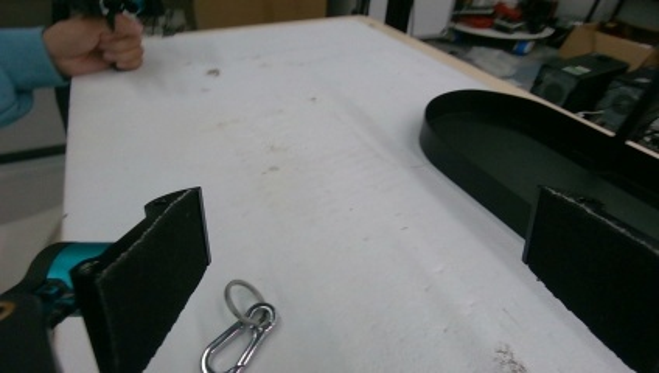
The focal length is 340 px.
### how far apart the spot at pixel (39, 81) and the clip near (241, 330)
(Unit: millimetres)
Roughly 431mm.

### Which one is closer up, the clip near (241, 330) or the spot at pixel (271, 182)?
The clip near (241, 330) is in front.

### Which is closer to where the photo was taken from, the spot at pixel (355, 168) or the spot at pixel (39, 81)?
Going with the spot at pixel (355, 168).

